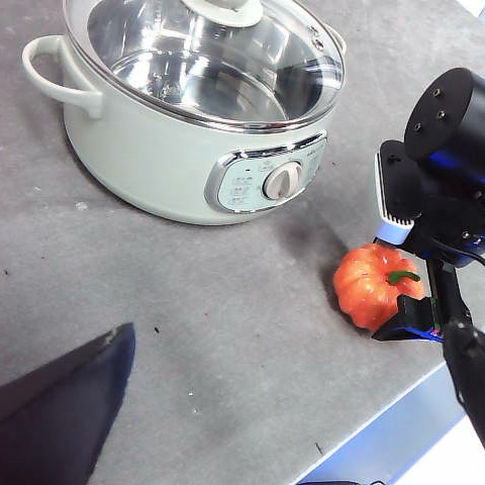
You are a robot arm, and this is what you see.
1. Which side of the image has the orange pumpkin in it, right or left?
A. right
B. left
A. right
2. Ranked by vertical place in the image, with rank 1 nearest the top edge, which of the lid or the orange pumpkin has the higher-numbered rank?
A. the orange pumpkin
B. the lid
A. the orange pumpkin
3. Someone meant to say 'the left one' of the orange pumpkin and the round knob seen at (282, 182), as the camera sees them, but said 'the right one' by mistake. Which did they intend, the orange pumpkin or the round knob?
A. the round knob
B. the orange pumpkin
A. the round knob
